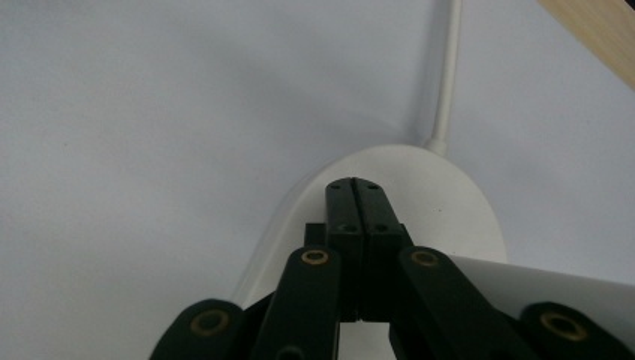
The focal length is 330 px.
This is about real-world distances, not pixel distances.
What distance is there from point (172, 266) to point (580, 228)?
218 mm

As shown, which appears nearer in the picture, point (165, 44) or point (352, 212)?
point (352, 212)

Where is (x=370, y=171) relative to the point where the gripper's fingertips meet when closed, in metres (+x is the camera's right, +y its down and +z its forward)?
(0.013, -0.012, 0.019)

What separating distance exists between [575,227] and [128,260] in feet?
0.754

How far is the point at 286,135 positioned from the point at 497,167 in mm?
116

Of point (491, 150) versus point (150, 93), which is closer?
point (150, 93)

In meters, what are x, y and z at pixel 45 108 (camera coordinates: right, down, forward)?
(-0.099, -0.027, 0.119)

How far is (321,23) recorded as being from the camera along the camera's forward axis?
15.3 cm

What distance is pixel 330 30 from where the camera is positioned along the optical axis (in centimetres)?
15.4

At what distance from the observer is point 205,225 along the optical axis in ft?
0.426

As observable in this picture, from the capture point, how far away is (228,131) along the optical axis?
136 mm

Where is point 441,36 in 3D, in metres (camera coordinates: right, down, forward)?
(0.067, -0.077, 0.172)

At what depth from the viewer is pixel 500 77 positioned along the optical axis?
181 millimetres

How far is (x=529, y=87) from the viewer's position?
186 mm

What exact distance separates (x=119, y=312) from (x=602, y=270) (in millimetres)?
251

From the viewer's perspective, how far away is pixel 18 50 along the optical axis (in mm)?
118

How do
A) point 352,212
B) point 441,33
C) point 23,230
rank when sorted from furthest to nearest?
point 441,33 > point 23,230 > point 352,212

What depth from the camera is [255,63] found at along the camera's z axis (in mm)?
142

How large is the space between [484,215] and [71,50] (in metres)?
0.182

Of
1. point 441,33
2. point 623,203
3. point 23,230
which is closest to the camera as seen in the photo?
point 23,230

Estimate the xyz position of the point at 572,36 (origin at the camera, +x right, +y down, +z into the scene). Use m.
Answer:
(0.159, -0.089, 0.200)

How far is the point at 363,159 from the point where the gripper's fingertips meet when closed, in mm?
27

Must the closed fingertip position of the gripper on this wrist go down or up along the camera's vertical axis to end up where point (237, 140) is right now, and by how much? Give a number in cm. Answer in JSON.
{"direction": "up", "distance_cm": 2.5}

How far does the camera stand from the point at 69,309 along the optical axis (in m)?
0.114

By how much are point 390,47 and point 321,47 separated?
0.037 m

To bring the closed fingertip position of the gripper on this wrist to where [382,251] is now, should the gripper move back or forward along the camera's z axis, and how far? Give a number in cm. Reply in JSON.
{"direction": "back", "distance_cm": 3.6}
